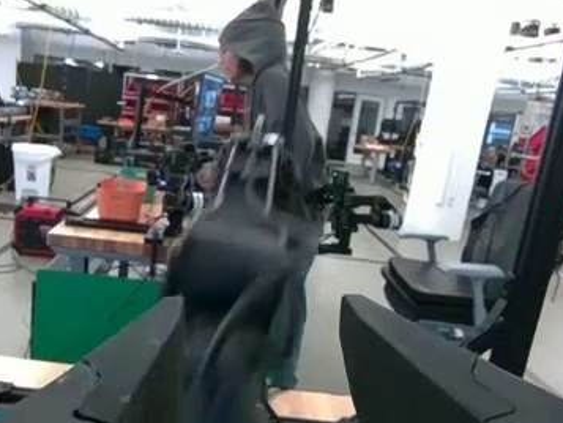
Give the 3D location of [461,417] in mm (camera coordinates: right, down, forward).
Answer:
(22, 26, 65)

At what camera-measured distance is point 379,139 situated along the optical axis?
524.4cm

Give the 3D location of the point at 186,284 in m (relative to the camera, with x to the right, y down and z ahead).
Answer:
(-0.058, 0.045, 0.305)

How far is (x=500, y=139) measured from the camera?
551.3 cm

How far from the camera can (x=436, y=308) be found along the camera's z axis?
2.267 meters

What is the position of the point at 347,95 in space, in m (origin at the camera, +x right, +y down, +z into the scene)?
(0.631, -1.138, 5.192)

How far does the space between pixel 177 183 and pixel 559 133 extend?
1395 millimetres

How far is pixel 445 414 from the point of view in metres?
0.069

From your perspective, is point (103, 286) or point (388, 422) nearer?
point (388, 422)

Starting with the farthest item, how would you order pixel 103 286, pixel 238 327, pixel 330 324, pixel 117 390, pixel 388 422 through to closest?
pixel 330 324 > pixel 103 286 > pixel 238 327 > pixel 388 422 > pixel 117 390

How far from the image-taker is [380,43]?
16.447ft

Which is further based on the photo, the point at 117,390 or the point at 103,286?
the point at 103,286

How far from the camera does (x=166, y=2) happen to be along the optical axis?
496.2cm

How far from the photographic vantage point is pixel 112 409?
0.058m

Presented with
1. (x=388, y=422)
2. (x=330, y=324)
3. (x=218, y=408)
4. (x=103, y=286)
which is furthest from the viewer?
(x=330, y=324)

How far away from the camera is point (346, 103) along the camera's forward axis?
5217mm

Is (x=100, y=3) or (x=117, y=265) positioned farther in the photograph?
(x=100, y=3)

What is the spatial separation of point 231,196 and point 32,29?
18.238 ft

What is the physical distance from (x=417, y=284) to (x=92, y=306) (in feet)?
4.682

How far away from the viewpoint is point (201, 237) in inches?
12.39

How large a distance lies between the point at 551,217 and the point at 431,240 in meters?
2.164

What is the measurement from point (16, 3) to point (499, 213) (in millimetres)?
4799

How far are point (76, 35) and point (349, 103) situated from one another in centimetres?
283.8
